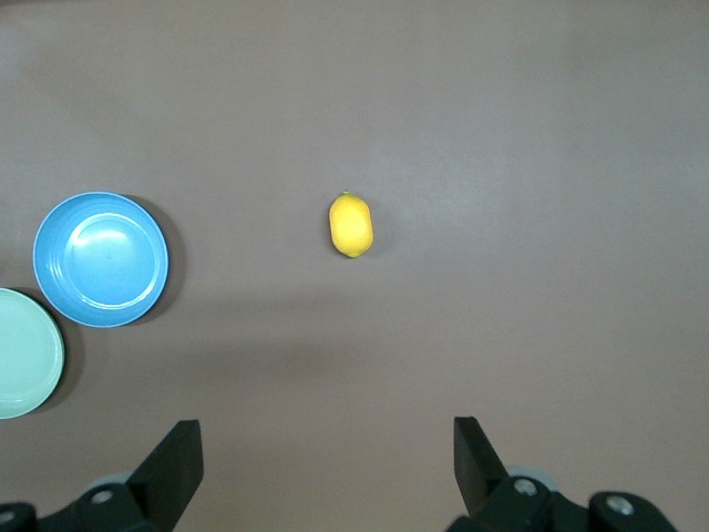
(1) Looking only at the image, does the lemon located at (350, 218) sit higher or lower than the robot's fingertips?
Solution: higher
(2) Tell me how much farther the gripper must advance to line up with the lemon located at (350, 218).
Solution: about 41.7 cm
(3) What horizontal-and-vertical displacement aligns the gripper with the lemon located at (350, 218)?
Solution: right by 0.6 cm; up by 7.7 cm
